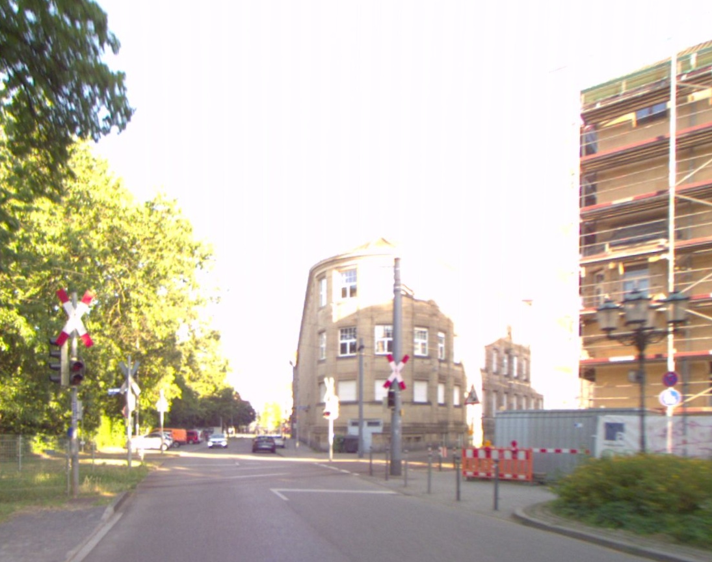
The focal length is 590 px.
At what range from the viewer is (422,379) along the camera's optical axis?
4851 cm

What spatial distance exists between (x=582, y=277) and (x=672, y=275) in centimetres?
319

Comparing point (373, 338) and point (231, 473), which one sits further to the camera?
point (373, 338)

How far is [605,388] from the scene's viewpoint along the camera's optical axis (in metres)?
26.1

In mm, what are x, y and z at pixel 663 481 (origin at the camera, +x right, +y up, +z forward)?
(4544, -3080, 9372)

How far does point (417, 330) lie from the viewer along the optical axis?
49.2 m

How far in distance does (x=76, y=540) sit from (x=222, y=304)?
104ft

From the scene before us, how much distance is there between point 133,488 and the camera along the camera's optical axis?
14308mm

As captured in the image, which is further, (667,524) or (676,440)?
(676,440)

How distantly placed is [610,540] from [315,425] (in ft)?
143

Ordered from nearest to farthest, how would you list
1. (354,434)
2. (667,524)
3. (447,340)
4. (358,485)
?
(667,524) < (358,485) < (354,434) < (447,340)

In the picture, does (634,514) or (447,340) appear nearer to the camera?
(634,514)

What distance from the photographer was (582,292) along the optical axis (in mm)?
31233

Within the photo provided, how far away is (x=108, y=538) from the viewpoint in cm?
798

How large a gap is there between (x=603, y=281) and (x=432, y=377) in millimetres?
22725

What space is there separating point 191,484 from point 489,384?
47.3 m

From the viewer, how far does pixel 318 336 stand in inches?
2031

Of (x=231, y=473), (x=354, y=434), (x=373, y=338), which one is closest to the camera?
(x=231, y=473)

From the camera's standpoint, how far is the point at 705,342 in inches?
977

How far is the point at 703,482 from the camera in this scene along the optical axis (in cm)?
892

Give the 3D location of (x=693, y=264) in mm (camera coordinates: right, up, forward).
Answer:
(12202, 154, 25568)

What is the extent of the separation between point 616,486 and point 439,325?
40977 millimetres

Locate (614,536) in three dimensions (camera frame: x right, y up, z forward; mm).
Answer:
(3729, -3755, 8767)
